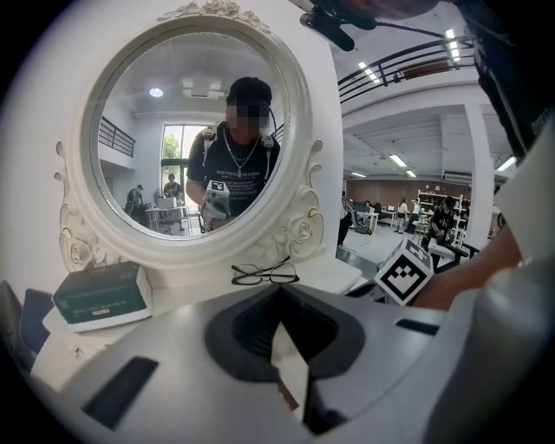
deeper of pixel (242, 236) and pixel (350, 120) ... Pixel (350, 120).
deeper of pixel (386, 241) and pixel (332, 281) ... Pixel (386, 241).
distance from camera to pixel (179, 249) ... 0.204 m.
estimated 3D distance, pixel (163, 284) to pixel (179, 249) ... 0.097 m.
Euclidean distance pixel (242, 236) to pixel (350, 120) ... 3.099 m.
